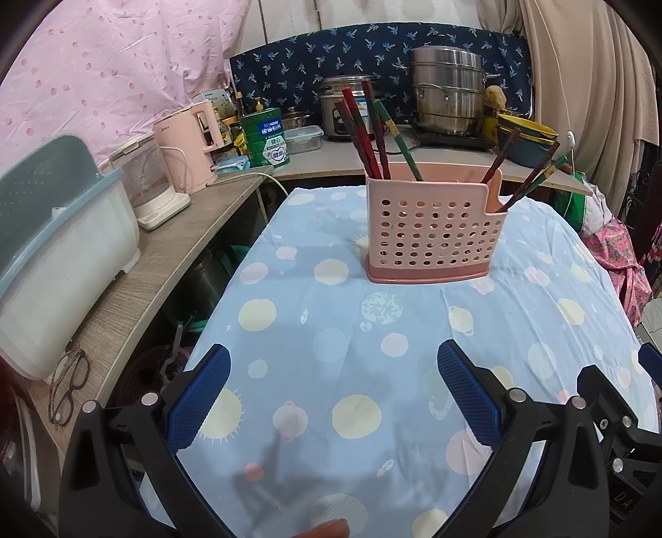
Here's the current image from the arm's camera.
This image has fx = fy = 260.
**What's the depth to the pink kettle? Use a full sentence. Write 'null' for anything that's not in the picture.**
The range from the camera to the pink kettle is 55.0 centimeters.

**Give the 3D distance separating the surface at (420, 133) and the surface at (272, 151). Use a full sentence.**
A straight line from the surface at (420, 133) to the surface at (272, 151) would be 49.9 centimeters long.

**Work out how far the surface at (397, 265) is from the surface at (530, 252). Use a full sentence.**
The distance of the surface at (397, 265) from the surface at (530, 252) is about 26.3 centimeters.

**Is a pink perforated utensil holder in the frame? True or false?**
True

